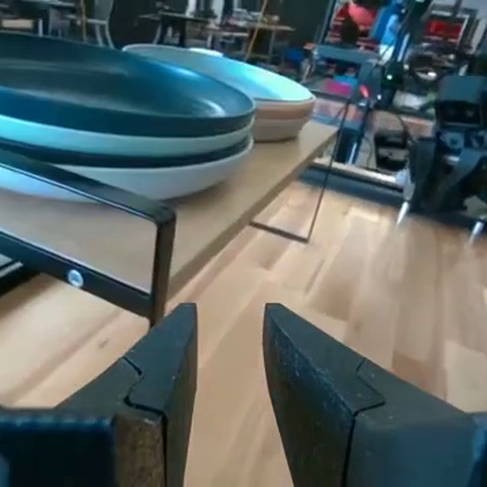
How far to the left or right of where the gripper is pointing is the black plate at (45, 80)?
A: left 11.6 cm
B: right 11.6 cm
A
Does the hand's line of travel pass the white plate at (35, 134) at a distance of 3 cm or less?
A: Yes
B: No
B
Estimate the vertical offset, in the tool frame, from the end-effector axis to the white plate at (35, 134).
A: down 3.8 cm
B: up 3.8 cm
B
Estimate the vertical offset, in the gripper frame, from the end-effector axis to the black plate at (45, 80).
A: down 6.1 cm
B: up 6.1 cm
B
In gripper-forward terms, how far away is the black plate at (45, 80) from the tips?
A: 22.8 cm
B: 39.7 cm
A
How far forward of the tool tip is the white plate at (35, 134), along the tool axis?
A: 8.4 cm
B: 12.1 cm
A
